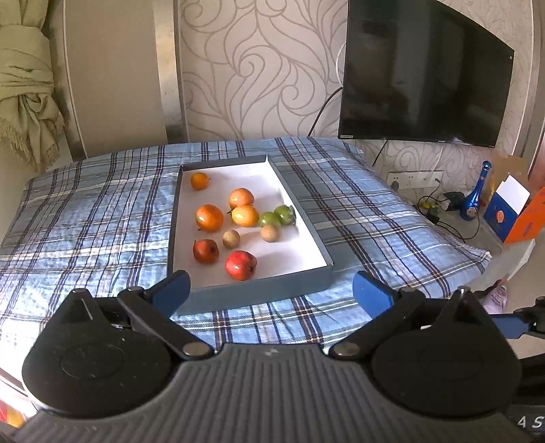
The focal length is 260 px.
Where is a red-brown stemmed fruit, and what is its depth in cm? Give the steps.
Position in the image: (205, 249)
Edges: (192, 251), (219, 251)
Size in pixels = 219 - 192 = 27 px
True size: about 3.3 cm
Depth = focal length * true size / size in pixels = 260 * 3.3 / 27 = 31.8 cm
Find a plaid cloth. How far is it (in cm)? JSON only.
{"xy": [91, 223], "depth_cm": 38.4}
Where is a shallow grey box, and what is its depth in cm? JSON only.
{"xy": [233, 294], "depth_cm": 24.9}
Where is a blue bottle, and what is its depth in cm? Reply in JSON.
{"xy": [470, 205], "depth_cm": 96.3}
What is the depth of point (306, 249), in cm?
33.4
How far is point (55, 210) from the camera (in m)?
0.416
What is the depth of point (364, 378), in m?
0.048
